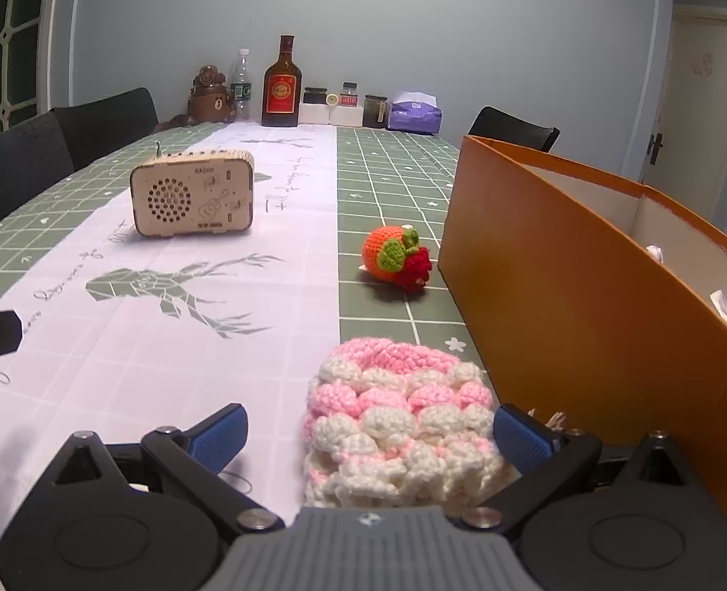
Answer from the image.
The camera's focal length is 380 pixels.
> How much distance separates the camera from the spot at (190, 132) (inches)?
32.2 in
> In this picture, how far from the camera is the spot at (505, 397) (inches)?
7.5 in
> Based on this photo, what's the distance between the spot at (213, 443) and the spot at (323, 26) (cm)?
115.9 cm
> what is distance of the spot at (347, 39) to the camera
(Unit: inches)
37.0 in
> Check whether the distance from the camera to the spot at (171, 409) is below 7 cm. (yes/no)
No
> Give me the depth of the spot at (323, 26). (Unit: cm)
91.2 cm
